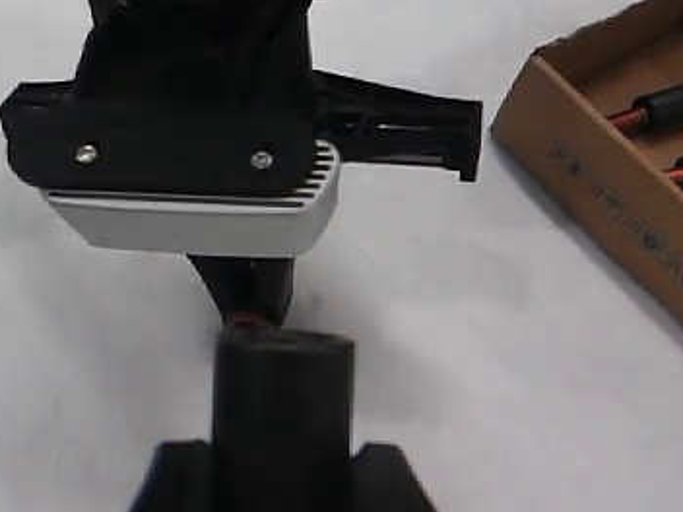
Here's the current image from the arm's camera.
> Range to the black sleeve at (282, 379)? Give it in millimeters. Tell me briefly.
That's 111 mm.
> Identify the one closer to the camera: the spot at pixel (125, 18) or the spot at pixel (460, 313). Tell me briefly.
Pretty sure it's the spot at pixel (125, 18).
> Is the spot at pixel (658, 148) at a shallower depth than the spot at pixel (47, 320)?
No.
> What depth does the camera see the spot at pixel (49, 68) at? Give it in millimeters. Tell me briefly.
I'd estimate 386 mm.
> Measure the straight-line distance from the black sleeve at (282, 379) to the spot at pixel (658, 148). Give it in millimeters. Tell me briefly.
I get 370 mm.
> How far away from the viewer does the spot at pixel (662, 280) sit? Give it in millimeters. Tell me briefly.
That's 386 mm.
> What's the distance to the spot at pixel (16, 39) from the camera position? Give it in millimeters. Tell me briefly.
Roughly 390 mm.
